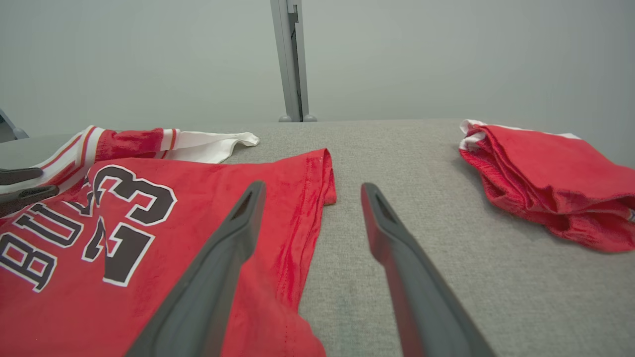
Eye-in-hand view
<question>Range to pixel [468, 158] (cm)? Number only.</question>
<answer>24.4</answer>
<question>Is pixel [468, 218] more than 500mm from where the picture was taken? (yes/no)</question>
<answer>no</answer>
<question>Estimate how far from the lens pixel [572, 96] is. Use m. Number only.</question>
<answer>0.564</answer>
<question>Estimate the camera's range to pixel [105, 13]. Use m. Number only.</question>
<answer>0.550</answer>
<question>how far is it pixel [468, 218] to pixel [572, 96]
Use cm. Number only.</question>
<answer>66.0</answer>
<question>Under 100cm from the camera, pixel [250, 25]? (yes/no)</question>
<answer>yes</answer>
